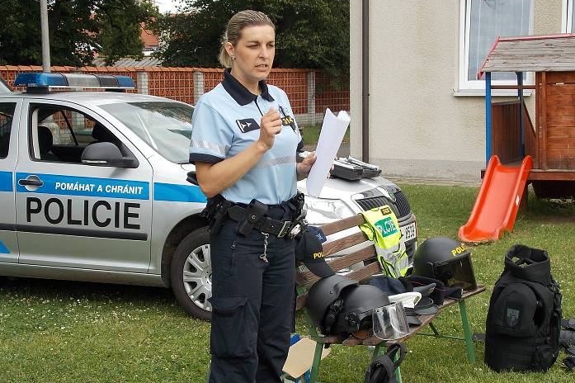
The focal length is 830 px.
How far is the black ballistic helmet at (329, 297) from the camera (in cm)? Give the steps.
Edge pixels: (346, 276), (314, 325)
Physical size ≈ 30.7 cm
Size in pixels = √((346 - 314)² + (325 - 276)²) = 59 px
Depth = focal length × physical size / size in pixels = 830 × 30.7 / 59 = 431.9 cm
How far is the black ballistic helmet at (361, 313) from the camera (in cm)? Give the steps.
Edge pixels: (341, 303), (389, 303)
Physical size ≈ 24.8 cm
Size in pixels = 389 - 341 = 48 px
Depth = focal length × physical size / size in pixels = 830 × 24.8 / 48 = 428.8 cm
